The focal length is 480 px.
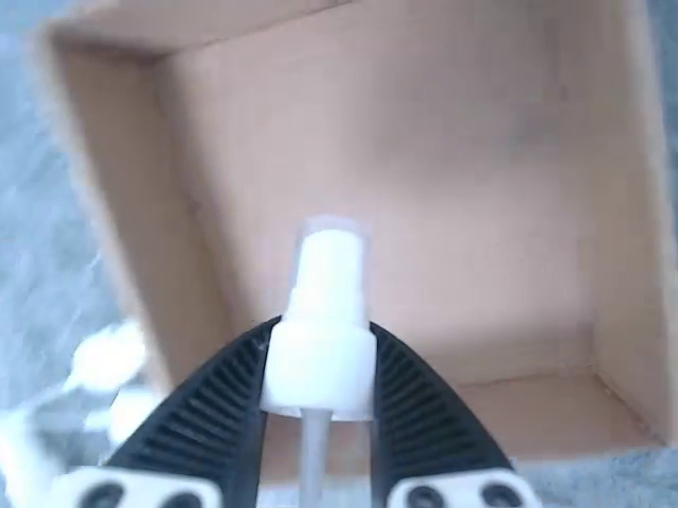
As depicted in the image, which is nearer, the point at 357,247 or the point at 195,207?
the point at 357,247

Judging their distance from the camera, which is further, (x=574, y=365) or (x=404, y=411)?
(x=574, y=365)

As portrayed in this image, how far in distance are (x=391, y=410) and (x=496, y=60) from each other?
0.493 feet

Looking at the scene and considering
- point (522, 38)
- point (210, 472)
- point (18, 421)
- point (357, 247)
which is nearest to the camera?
point (210, 472)

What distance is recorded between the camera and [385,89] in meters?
0.199

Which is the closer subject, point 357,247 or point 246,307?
point 357,247

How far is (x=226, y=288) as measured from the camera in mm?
231

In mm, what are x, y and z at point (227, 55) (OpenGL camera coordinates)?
(-45, 82, -204)

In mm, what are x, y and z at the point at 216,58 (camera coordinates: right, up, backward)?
(-50, 81, -205)

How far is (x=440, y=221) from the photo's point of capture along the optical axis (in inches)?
8.27

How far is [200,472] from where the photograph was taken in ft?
0.267

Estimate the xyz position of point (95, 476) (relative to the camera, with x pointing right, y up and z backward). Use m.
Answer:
(-0.037, -0.035, -0.074)

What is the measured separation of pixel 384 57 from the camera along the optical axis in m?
0.196

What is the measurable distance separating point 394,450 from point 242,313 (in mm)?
155

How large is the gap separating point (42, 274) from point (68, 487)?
7.55 inches

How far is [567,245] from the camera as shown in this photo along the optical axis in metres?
0.203

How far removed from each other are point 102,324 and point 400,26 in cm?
19.5

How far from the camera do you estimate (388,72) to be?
197mm

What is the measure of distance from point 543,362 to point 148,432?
0.607 ft

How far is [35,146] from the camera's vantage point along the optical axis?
21.7 cm

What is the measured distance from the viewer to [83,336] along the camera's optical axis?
244mm

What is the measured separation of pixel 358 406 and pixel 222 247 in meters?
0.135

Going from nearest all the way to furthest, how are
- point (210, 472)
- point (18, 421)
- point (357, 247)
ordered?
point (210, 472)
point (357, 247)
point (18, 421)
